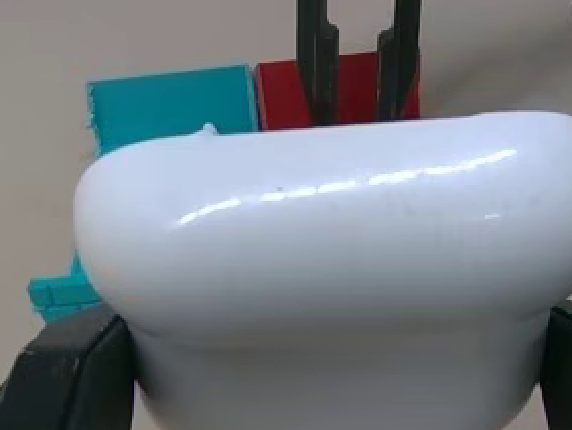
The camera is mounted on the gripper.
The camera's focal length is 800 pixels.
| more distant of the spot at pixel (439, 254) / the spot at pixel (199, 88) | the spot at pixel (199, 88) |
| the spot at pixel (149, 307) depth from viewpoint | 77 mm |
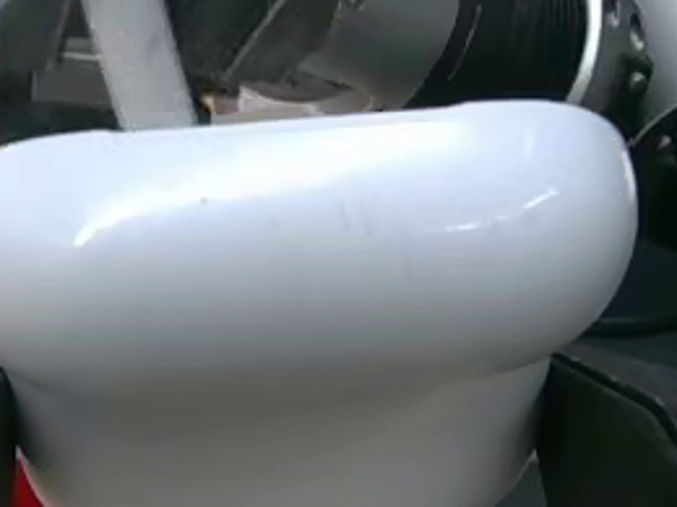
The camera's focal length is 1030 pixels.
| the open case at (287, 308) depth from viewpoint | 78 mm |
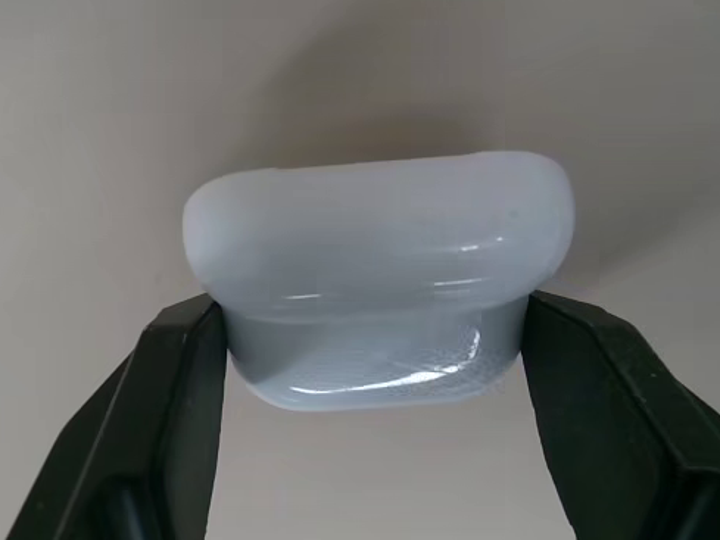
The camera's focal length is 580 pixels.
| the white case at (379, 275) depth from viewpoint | 80 mm |
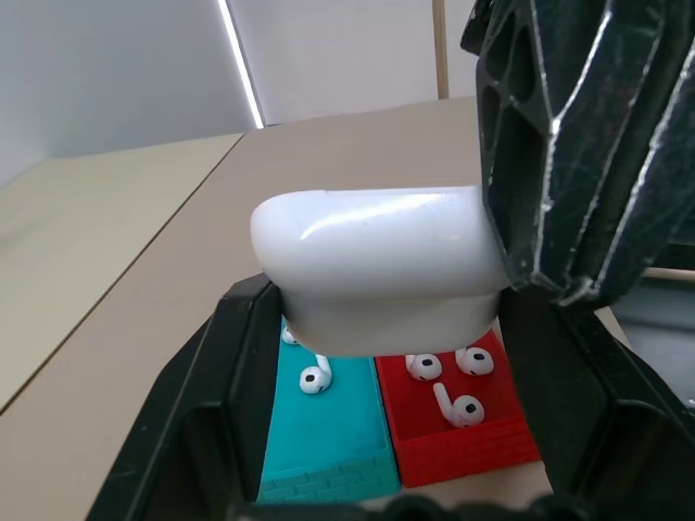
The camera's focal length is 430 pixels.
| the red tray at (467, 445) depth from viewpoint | 176 mm |
